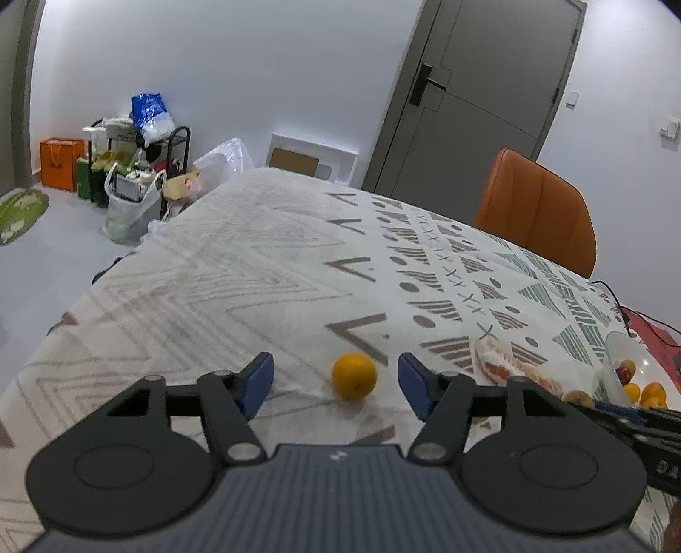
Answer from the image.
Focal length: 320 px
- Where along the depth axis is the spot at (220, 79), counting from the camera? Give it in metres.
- 1.31 meters
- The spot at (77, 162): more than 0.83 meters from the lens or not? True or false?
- true
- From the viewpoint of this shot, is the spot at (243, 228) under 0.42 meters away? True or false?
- true
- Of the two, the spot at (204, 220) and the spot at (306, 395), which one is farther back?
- the spot at (204, 220)
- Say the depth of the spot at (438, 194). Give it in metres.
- 1.63 meters
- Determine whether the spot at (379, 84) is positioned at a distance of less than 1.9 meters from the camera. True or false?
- true
